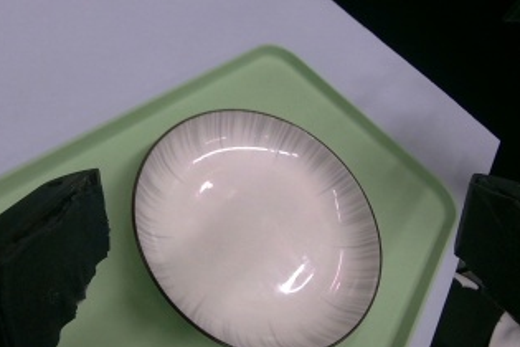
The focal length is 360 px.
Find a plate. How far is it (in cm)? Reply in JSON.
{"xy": [256, 223], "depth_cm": 27.1}
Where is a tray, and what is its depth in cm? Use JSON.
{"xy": [129, 332], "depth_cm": 20.6}
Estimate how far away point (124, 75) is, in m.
0.312
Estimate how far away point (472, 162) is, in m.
0.440
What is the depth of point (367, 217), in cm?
28.2
